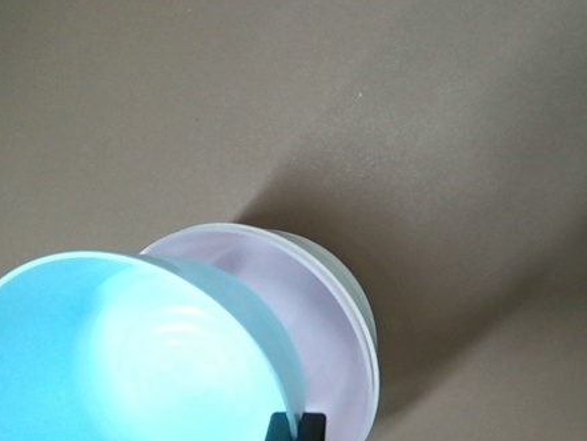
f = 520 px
Between the spot at pixel (81,167) and the spot at pixel (298,45), the one closer to the camera is the spot at pixel (298,45).
Between the spot at pixel (282,49) and the spot at pixel (298,45), the distance is 8 mm.
Straight-line distance, the spot at pixel (80,72) to the spot at pixel (445,265): 205 mm.
Ranking the spot at pixel (80,72) and the spot at pixel (340,201) by depth, the farther comes out as the spot at pixel (80,72).
Comparing the spot at pixel (445,265) and the spot at pixel (108,0), the more distant object is the spot at pixel (108,0).
The estimated depth of the spot at pixel (282,49) from the camera is 232 mm.
As the crow flies, the spot at pixel (81,167) to the spot at pixel (340,201) is 144 mm.
